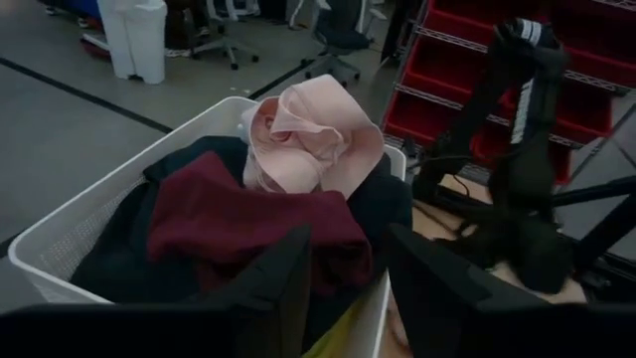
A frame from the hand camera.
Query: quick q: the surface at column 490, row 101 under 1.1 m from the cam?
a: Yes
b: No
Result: a: Yes
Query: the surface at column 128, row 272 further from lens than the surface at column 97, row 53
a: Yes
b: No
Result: b: No
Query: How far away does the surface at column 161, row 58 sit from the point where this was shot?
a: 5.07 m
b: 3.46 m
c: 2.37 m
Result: c: 2.37 m
